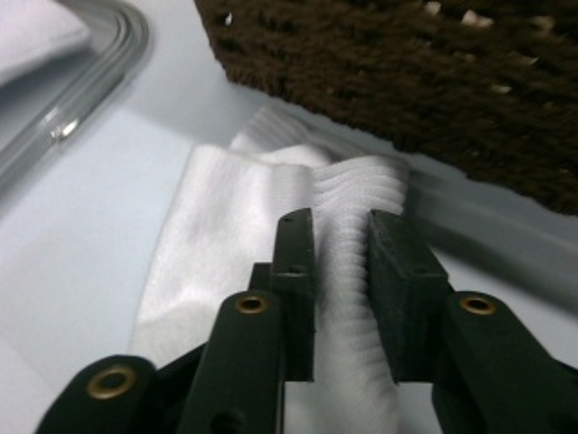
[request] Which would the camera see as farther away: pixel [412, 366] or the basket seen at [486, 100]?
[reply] the basket seen at [486, 100]
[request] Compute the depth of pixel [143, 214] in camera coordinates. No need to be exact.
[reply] approx. 14 centimeters
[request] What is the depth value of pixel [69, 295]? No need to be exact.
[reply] approx. 13 centimeters
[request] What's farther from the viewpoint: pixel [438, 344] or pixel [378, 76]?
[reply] pixel [378, 76]
